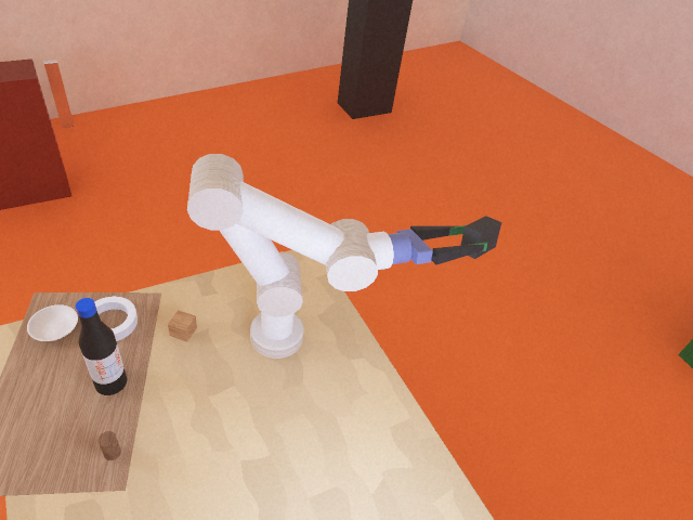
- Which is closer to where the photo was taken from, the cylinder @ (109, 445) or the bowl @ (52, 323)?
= cylinder
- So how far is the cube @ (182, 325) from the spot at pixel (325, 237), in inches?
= 16.2
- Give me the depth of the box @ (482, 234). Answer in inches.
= 39.5
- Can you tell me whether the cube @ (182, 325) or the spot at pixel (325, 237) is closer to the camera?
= spot at pixel (325, 237)
